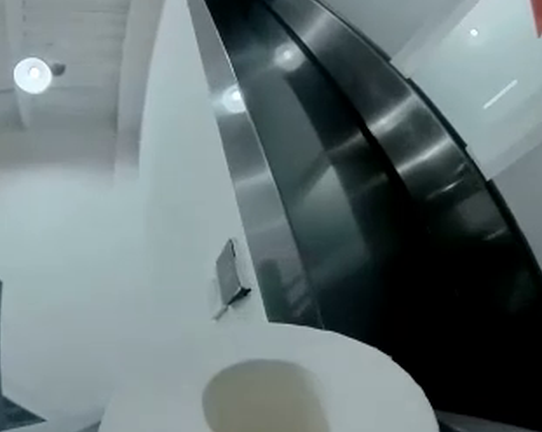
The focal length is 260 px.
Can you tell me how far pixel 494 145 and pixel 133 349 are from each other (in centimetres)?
332.8

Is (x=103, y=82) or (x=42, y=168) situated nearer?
(x=42, y=168)

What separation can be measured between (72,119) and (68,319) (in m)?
3.787

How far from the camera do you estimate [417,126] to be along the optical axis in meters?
0.338

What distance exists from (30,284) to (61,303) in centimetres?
52.7

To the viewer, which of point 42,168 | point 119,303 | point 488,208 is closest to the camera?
point 488,208

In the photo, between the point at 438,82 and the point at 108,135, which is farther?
the point at 108,135

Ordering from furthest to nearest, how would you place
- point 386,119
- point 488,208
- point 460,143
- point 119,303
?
1. point 119,303
2. point 386,119
3. point 460,143
4. point 488,208

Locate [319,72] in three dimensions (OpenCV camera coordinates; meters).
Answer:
(0.092, -0.282, 0.501)

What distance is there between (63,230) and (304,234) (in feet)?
13.641

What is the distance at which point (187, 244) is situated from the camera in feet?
2.213

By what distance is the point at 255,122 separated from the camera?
283 mm

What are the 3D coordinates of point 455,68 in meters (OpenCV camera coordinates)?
(0.236, -0.206, 0.300)

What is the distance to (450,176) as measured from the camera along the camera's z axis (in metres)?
0.293

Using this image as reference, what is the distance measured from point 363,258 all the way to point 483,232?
0.158 meters

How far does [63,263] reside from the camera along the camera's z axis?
2.914 meters

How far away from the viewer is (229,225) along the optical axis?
43.5cm

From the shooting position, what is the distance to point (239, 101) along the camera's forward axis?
31.1 cm

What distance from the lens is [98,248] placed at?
321.9 cm

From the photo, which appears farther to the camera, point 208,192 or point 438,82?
point 208,192

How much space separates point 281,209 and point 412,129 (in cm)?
25.0

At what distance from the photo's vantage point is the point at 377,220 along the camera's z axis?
0.277 m

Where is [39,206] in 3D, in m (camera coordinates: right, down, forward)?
(-3.384, -0.333, 3.196)
